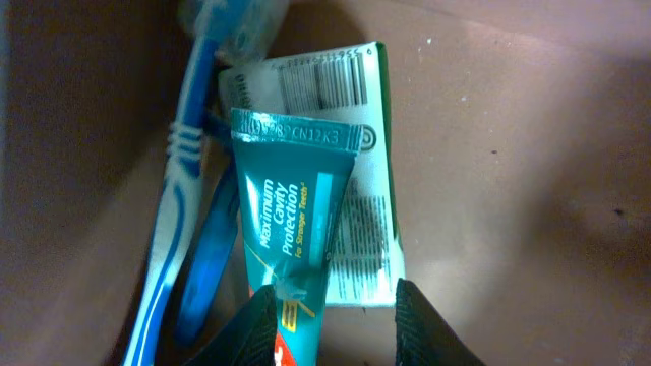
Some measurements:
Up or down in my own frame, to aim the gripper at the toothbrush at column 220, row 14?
It's up.

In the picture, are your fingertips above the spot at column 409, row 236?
No.

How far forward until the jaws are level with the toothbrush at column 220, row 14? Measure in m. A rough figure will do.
Around 0.02 m to go.

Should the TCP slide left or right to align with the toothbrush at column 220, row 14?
Left.

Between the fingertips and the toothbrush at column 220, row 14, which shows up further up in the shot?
The toothbrush at column 220, row 14 is further up in the shot.

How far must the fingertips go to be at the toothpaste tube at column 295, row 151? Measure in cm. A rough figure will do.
About 4 cm.

